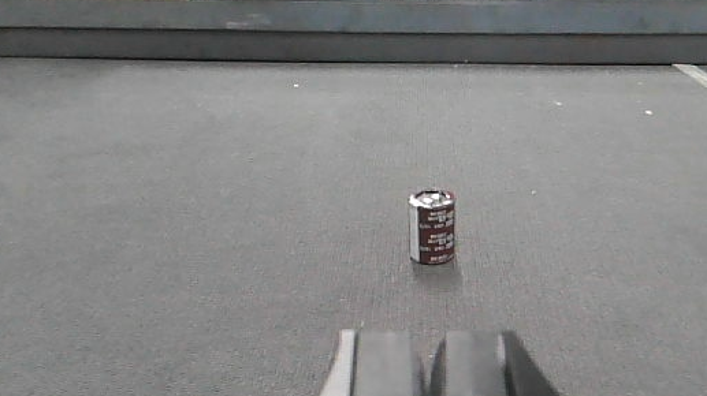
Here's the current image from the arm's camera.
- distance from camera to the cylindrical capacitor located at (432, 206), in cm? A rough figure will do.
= 42
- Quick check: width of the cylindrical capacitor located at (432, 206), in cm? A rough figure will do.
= 3
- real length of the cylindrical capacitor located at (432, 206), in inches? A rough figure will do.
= 2
